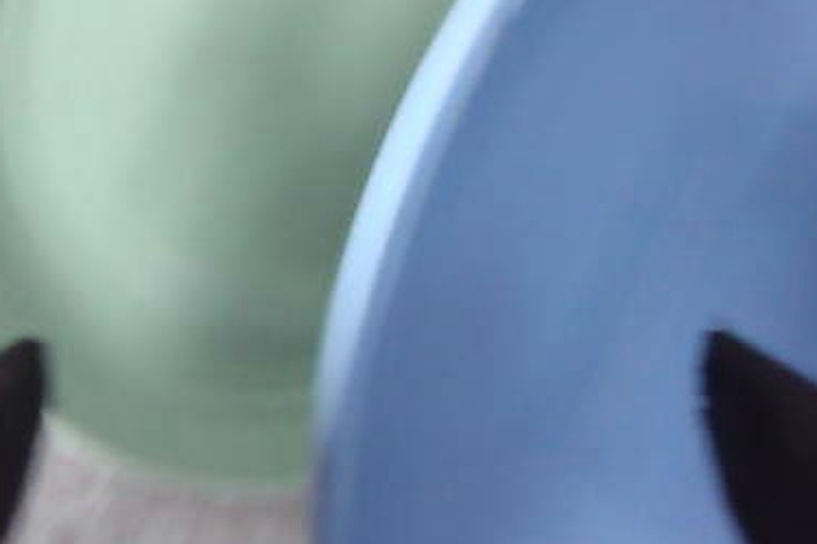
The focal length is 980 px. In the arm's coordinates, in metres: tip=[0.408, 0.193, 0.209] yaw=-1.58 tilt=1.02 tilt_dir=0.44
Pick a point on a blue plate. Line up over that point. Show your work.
Blue plate: pixel (704, 136)
Where the gripper would land: (401, 375)
Gap right in the image ≈ 0.034 m
Gap up in the image ≈ 0.041 m
Image right, in the arm's axes = (cos(yaw), sin(yaw)) = (cos(-1.58), sin(-1.58)) = (-0.009, -1.000)
Image up, in the arm's axes = (-sin(yaw), cos(yaw)) = (1.000, -0.009)
Move = gap right × image right + gap up × image up = 0.034 × (-0.009, -1.000) + 0.041 × (1.000, -0.009) = (0.041, -0.034) m
Target = tip + move = (0.408, 0.193) + (0.041, -0.034) = (0.449, 0.159) m
Distance to move = √(0.041² + (-0.034)²) = 0.053 m
Lined up before moving (within 0.02 m)? 0.053 ≥ 0.02, so no
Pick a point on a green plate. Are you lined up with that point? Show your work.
Green plate: pixel (182, 92)
Where the gripper would land: (401, 375)
Gap right in the image ≈ -0.083 m
Gap up in the image ≈ 0.086 m
Image right, in the arm's axes = (cos(yaw), sin(yaw)) = (cos(-1.58), sin(-1.58)) = (-0.009, -1.000)
Image up, in the arm's axes = (-sin(yaw), cos(yaw)) = (1.000, -0.009)
Move = gap right × image right + gap up × image up = -0.083 × (-0.009, -1.000) + 0.086 × (1.000, -0.009) = (0.087, 0.082) m
Target = tip + move = (0.408, 0.193) + (0.087, 0.082) = (0.495, 0.275) m
Distance to move = √(0.087² + 0.082²) = 0.120 m
Lined up (within 0.02 m)? 0.120 ≥ 0.02, so no
